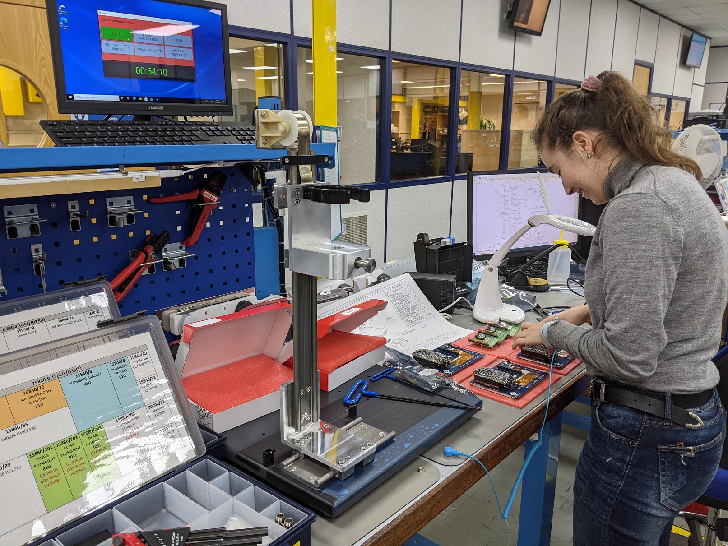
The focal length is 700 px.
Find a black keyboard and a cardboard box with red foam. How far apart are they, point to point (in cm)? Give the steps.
Black keyboard: at (147, 132), depth ≈ 144.9 cm
Cardboard box with red foam: at (236, 364), depth ≈ 151.8 cm
Offset in the image plane ≈ 52.1 cm
Depth offset = 151.8 - 144.9 = 6.9 cm
Straight-line distance = √(offset in the image plane² + depth offset²) = √(52.1² + 6.9²) = 52.6 cm
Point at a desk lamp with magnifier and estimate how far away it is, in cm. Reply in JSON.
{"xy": [490, 275], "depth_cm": 210.4}
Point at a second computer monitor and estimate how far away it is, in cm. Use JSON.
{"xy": [514, 210], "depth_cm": 246.0}
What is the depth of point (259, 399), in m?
1.41
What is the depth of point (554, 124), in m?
1.54
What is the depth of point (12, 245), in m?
1.38
